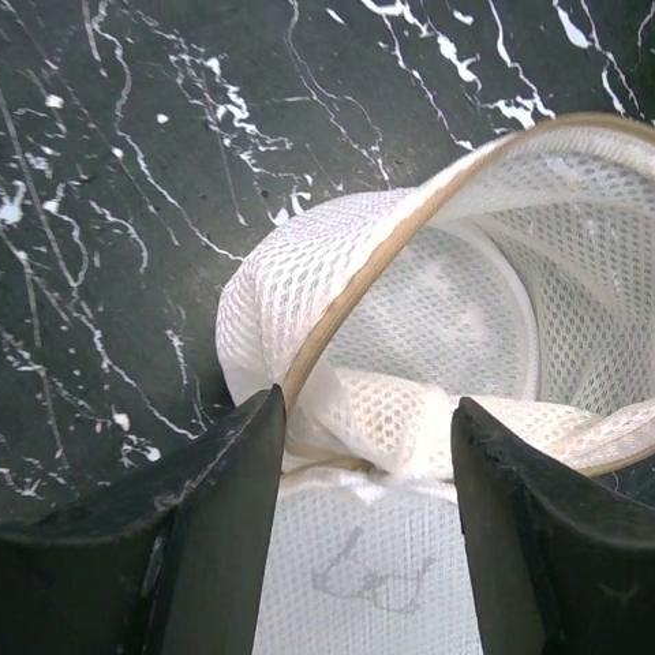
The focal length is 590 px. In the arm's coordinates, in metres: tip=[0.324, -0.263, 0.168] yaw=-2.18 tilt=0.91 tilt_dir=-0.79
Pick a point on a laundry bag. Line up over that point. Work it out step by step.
Laundry bag: at (534, 285)
Going straight down, the gripper lands at: (328, 389)
Offset right in the image ≈ 0.114 m
Offset up in the image ≈ 0.045 m
Image right, in the arm's axes = (cos(yaw), sin(yaw)) = (cos(-2.18), sin(-2.18)) = (-0.572, -0.820)
Image up, in the arm's axes = (-sin(yaw), cos(yaw)) = (0.820, -0.572)
Move = offset right · image right + offset up · image up = 0.114 · (-0.572, -0.820) + 0.045 · (0.820, -0.572) = (-0.028, -0.119) m
Goal = tip + move = (0.324, -0.263) + (-0.028, -0.119) = (0.296, -0.382) m
Distance to move = √((-0.028)² + (-0.119)²) = 0.122 m
Lined up to begin with (within 0.02 m)? 0.122 ≥ 0.02, so no
